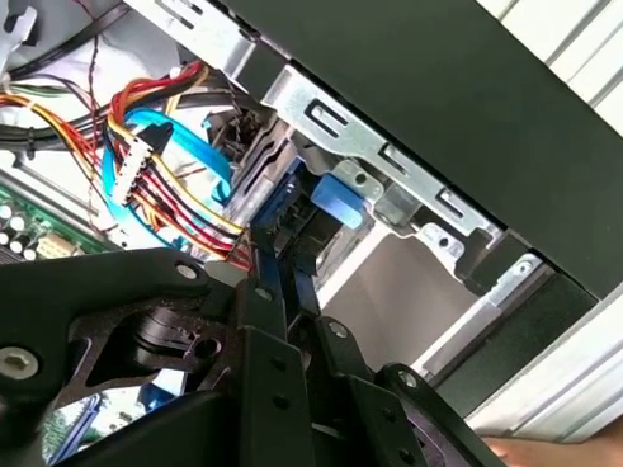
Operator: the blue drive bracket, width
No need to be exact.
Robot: Approx. 1 cm
